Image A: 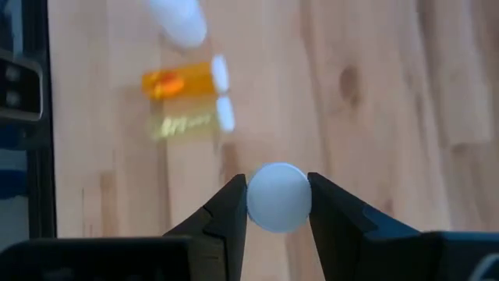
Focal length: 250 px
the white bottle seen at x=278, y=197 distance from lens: 95 millimetres.
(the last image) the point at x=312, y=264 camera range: 198 millimetres.
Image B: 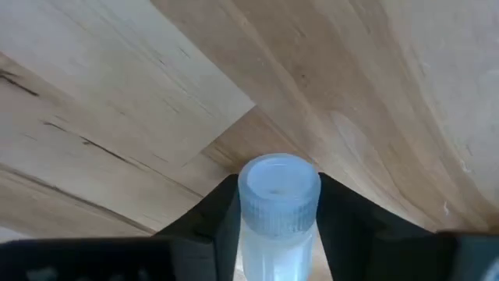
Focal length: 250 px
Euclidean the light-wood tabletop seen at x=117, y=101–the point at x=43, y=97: 24 millimetres.
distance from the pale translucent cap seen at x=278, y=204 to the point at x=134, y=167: 64 millimetres.
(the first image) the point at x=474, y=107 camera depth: 206 millimetres.
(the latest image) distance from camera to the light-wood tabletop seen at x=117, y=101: 90 millimetres.
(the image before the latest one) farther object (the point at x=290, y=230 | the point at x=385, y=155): The point at x=385, y=155.
